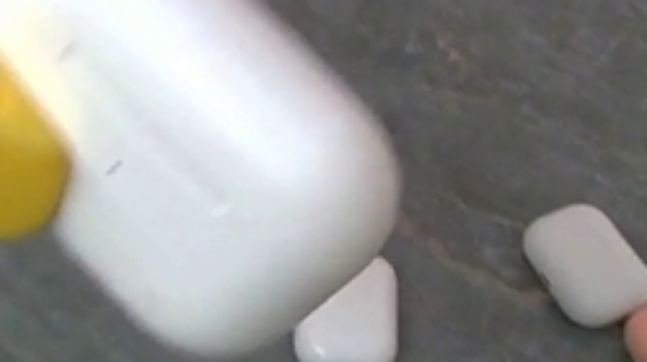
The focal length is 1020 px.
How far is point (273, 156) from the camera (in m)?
0.116
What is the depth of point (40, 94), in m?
0.122
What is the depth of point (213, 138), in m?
0.117
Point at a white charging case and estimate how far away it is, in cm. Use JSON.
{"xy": [234, 190], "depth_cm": 11.7}
